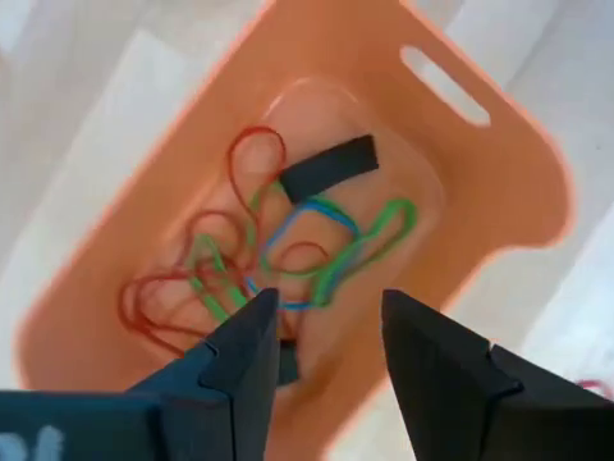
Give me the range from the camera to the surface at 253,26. Approx. 14.2cm.
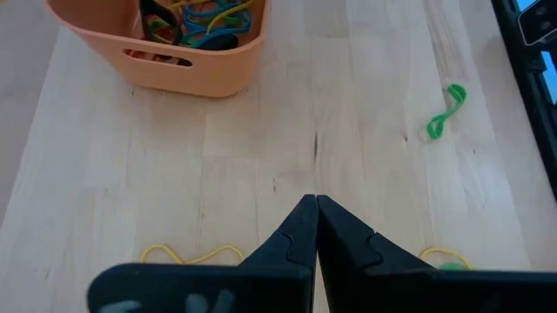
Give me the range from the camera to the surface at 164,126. Approx. 24.2cm.
